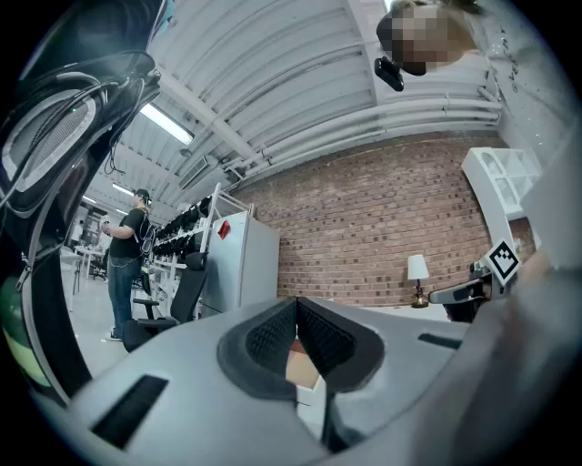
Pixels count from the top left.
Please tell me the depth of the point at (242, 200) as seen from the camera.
The camera is 2229 mm from the point at (242, 200).
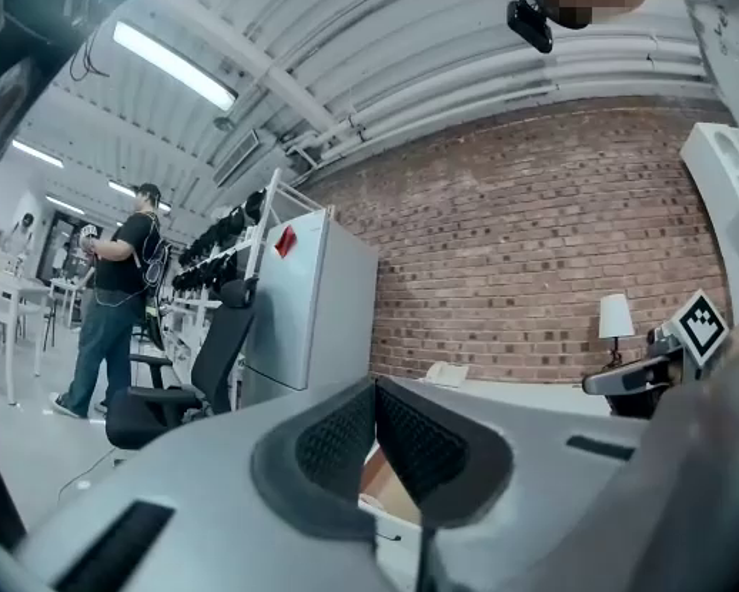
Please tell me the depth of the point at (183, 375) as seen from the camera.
The camera is 1662 mm from the point at (183, 375).
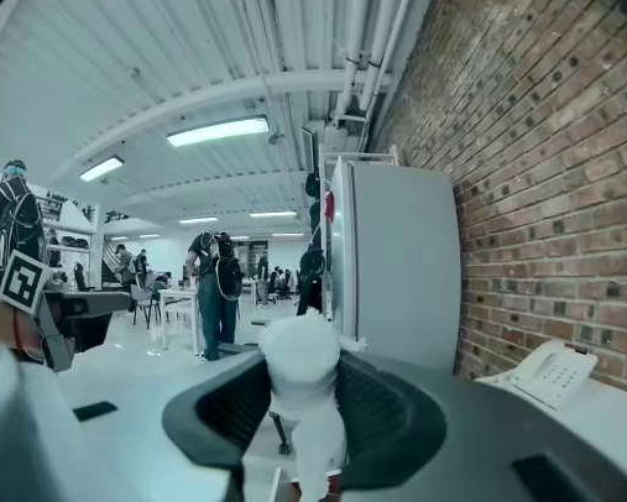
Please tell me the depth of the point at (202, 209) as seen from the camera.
The camera is 3864 mm from the point at (202, 209).
